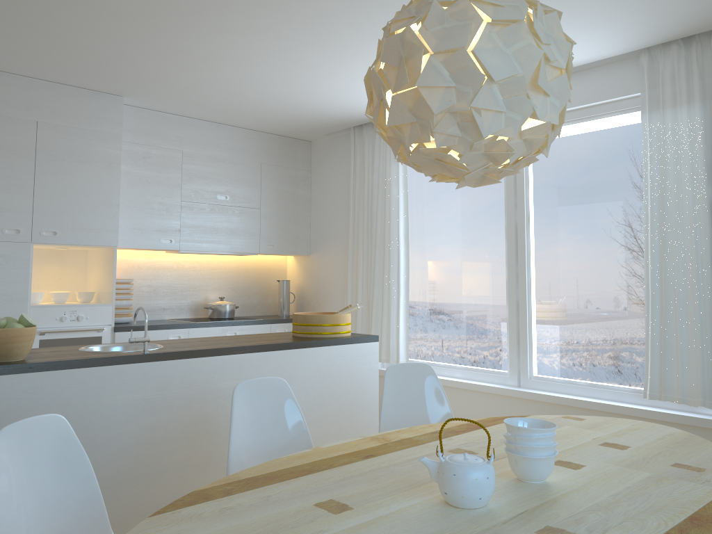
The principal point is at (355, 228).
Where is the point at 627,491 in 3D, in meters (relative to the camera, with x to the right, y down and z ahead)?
(0.74, 0.71, 1.67)

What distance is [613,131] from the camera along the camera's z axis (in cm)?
402

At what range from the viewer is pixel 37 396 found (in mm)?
2556

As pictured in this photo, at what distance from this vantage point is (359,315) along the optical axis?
541 cm

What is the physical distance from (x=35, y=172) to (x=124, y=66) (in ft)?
3.28

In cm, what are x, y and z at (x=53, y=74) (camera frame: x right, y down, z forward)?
(-208, -106, 422)

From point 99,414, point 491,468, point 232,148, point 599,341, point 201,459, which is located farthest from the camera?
point 232,148

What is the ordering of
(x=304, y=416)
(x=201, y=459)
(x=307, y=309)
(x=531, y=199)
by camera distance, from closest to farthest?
(x=201, y=459), (x=304, y=416), (x=531, y=199), (x=307, y=309)

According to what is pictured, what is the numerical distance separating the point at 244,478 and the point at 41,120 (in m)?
3.50

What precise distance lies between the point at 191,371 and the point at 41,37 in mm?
2158

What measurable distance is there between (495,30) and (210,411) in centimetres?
232

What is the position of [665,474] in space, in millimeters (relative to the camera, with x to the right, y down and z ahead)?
(914, 727, 1815)

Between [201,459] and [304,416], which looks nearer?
[201,459]

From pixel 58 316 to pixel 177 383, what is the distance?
1.84m

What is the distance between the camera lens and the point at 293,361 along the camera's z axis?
3.45m

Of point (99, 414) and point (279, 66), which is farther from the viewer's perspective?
point (279, 66)

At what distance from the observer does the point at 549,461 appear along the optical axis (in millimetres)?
1716

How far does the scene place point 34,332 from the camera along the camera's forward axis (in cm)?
266

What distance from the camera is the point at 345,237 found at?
18.9 ft

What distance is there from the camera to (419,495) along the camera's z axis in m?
1.63

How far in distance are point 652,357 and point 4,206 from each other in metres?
4.21

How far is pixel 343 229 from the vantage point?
578 cm

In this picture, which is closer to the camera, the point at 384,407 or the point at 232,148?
the point at 384,407
